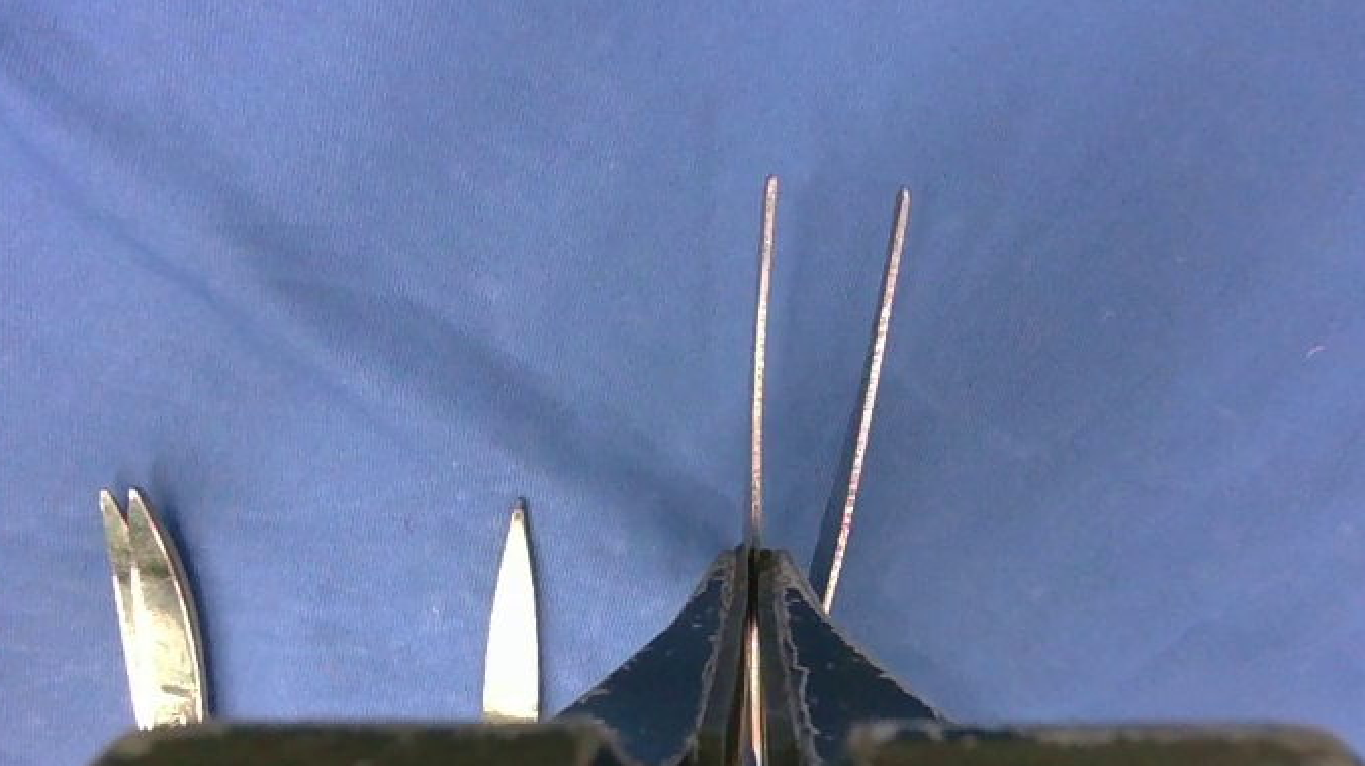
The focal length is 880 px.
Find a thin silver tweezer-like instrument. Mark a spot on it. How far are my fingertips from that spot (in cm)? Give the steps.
Where the fingertips would meet: at (752, 566), depth: about 15.0 cm
Thin silver tweezer-like instrument: at (150, 585), depth: about 15.5 cm
Forward = object depth - fingertip depth = 15.5 - 15.0 = 0.5 cm
Right of the fingertips: about -10.8 cm
Down from the fingertips: about 0.4 cm
Straight-line distance = sqrt(forward^2 + right^2 + down^2) = sqrt(0.5^2 + (-10.8)^2 + 0.4^2) = 10.8 cm
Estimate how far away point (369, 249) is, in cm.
14.1
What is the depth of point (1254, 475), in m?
0.17
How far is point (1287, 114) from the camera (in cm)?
14.7
